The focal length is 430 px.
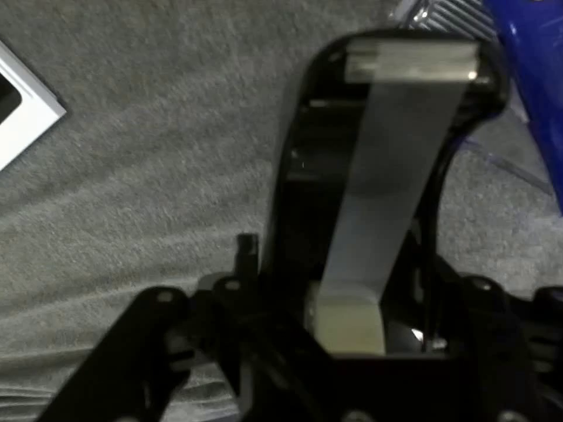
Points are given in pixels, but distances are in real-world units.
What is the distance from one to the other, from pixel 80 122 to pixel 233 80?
0.099 m

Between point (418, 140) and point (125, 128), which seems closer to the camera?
point (418, 140)

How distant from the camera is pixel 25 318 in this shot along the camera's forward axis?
14.27 inches

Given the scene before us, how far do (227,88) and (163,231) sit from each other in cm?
11.5

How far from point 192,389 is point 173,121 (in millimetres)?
261

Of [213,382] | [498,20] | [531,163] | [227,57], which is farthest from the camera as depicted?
[213,382]

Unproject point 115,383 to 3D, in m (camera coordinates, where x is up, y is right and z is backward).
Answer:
(-0.034, -0.032, -0.082)

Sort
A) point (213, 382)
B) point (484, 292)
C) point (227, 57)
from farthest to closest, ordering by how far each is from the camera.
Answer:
point (213, 382) > point (227, 57) > point (484, 292)

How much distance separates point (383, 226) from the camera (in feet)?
0.380

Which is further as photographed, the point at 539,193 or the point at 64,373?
the point at 64,373

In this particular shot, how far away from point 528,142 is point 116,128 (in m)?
0.234

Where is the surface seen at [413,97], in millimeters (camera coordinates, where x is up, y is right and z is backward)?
(23, 27, -91)

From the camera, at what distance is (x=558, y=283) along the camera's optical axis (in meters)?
0.299

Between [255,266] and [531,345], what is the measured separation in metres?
0.079

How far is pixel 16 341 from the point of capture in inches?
15.02

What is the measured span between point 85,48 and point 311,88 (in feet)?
0.615

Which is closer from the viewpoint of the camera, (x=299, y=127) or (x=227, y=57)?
(x=299, y=127)

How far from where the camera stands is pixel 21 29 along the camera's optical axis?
22.4 centimetres

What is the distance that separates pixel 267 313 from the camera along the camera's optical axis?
10.1 centimetres

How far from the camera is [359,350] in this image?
0.404 ft

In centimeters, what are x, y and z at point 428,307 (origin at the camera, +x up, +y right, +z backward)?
(-3.1, 4.6, -14.0)

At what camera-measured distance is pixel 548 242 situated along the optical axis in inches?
11.06

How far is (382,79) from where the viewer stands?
0.089 metres
